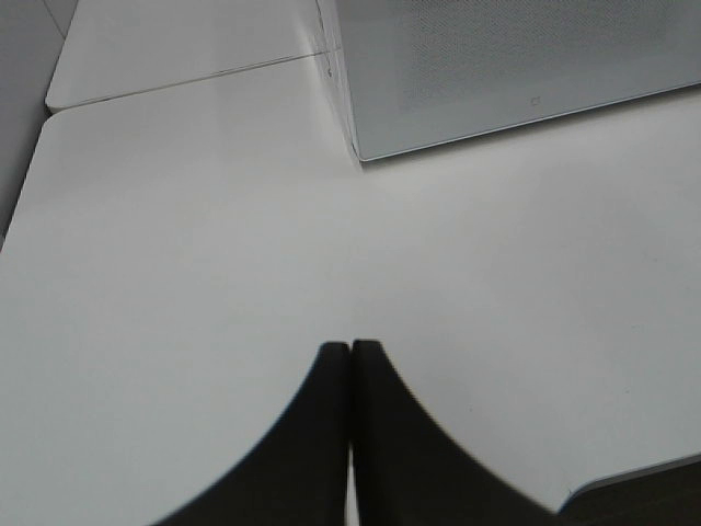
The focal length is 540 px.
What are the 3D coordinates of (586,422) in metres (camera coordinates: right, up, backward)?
(0.149, -0.115, -0.342)

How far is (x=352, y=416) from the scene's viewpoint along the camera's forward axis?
0.10m

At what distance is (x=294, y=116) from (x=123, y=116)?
214mm

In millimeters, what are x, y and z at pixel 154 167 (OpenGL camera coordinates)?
(-206, 77, -578)

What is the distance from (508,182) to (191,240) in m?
0.29

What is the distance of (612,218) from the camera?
17.58 inches

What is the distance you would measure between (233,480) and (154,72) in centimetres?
72.9

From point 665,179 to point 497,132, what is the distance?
15.2 centimetres

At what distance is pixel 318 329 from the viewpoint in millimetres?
415

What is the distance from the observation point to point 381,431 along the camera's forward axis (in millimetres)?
81

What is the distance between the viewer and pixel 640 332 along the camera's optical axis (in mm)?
377

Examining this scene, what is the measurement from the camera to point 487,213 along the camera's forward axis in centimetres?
46.9

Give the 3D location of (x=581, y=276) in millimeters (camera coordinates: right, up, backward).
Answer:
(177, -29, -414)

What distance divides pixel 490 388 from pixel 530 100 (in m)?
0.27

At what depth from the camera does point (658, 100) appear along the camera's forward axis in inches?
21.13

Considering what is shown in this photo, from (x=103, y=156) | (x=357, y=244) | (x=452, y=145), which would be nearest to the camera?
(x=357, y=244)

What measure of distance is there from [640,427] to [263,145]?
16.65 inches

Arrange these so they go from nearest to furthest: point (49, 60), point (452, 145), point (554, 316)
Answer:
1. point (554, 316)
2. point (452, 145)
3. point (49, 60)

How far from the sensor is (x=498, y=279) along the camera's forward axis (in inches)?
16.61

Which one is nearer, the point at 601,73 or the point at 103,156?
the point at 601,73

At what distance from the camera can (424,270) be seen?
1.438ft

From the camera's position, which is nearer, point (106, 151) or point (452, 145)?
point (452, 145)

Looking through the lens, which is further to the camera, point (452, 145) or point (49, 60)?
point (49, 60)
